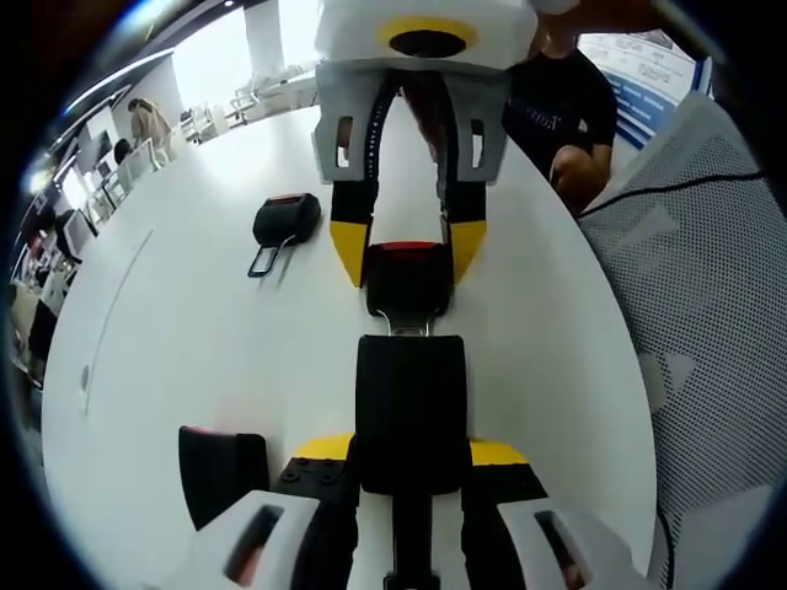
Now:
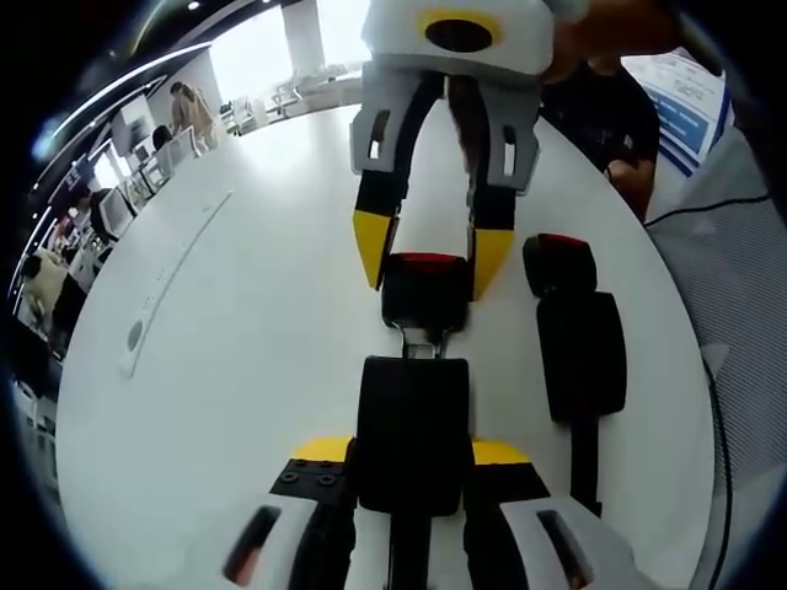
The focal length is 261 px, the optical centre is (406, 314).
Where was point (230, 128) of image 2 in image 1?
[190, 136]
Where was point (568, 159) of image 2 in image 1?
hidden
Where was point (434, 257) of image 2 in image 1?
moved
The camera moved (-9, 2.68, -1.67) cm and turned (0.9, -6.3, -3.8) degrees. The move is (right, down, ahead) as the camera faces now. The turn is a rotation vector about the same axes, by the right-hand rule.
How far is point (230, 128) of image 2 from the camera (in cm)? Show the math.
Same point in image 1: (190, 136)
Lens distortion: too large to triangulate
Depth by eye ≈ 248.9 cm
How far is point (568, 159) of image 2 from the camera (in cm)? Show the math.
Same point in image 1: hidden, so can't triangulate
Depth by eye ≈ 28.3 cm
